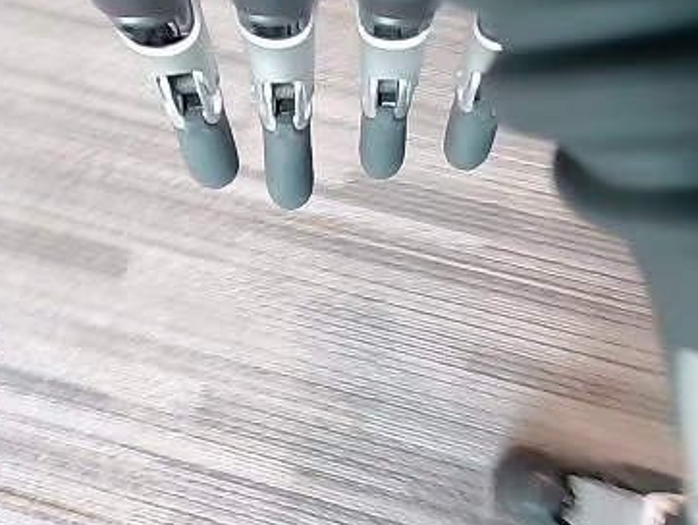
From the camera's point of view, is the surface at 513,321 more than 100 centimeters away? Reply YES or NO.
NO

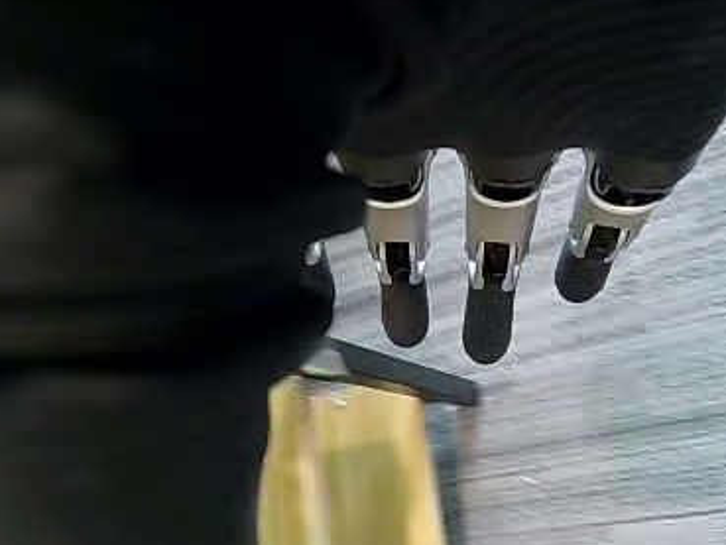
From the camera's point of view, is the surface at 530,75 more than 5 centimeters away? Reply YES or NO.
YES

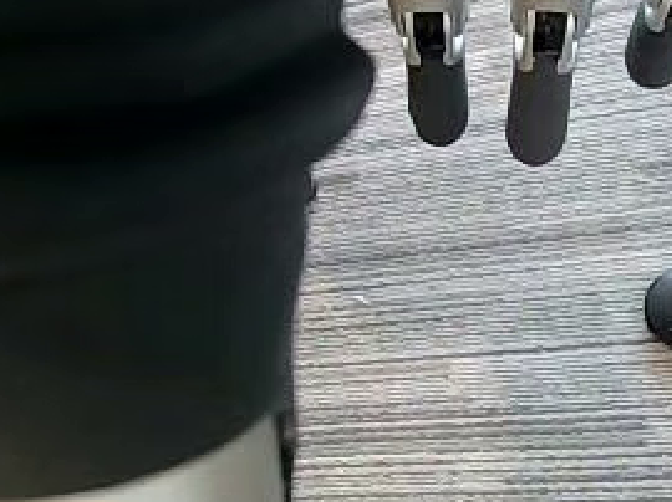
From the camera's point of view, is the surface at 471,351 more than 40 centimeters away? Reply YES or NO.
YES

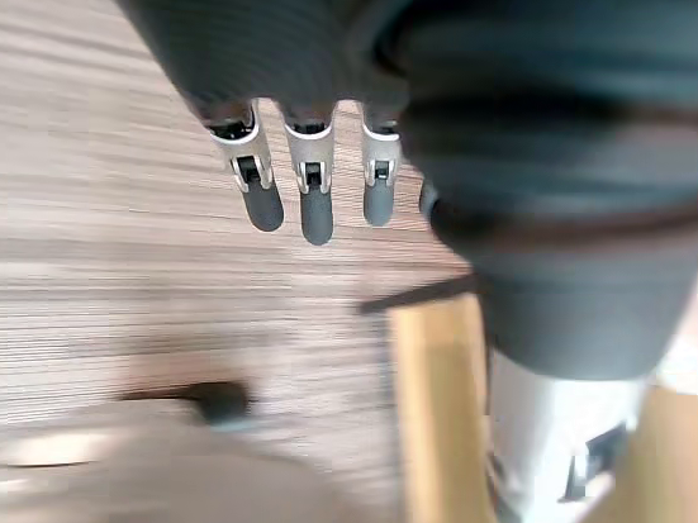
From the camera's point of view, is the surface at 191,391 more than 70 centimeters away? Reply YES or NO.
NO

